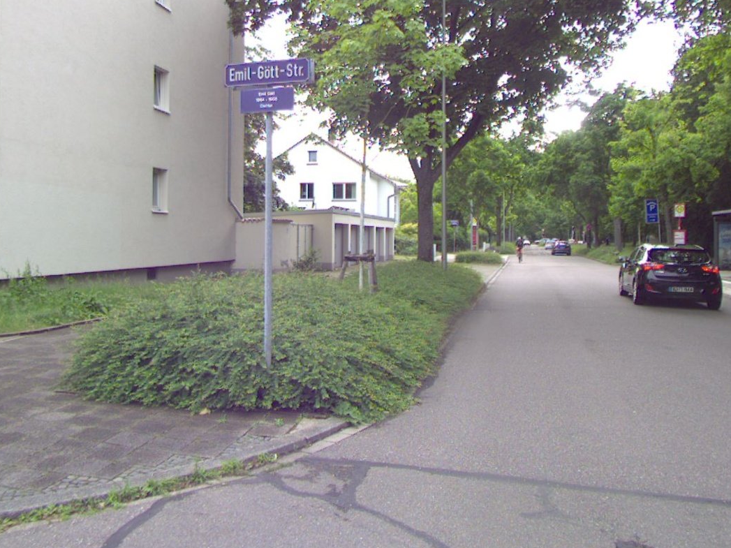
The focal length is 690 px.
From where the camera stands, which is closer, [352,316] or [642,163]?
[352,316]

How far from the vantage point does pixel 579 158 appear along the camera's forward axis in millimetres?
57264

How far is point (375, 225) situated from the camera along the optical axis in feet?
132

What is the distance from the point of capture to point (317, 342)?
6.57 meters

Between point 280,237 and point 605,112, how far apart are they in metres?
41.6

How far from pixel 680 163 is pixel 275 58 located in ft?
115

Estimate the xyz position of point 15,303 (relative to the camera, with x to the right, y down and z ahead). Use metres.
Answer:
(-5.55, 0.46, 10.44)

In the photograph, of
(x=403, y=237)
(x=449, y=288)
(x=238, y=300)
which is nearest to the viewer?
(x=238, y=300)

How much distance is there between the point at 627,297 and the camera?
18.2 meters

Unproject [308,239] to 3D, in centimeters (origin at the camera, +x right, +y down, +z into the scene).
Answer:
(-247, -141, 2923)

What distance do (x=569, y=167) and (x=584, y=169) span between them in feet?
11.7

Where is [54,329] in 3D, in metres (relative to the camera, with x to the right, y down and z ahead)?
(-4.57, 0.80, 9.75)

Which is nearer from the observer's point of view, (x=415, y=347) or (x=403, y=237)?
(x=415, y=347)

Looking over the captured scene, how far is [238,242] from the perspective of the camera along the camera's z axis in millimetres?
24032

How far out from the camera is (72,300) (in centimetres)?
1108

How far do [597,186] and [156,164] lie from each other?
49.4 m

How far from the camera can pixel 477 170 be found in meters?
43.2

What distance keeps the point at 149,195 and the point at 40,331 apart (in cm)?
957

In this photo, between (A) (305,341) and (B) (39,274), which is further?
(B) (39,274)

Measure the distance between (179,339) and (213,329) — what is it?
0.37 m

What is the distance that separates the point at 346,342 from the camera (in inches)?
273

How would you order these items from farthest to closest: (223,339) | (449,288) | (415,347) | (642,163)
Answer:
1. (642,163)
2. (449,288)
3. (415,347)
4. (223,339)

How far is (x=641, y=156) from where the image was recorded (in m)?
39.8
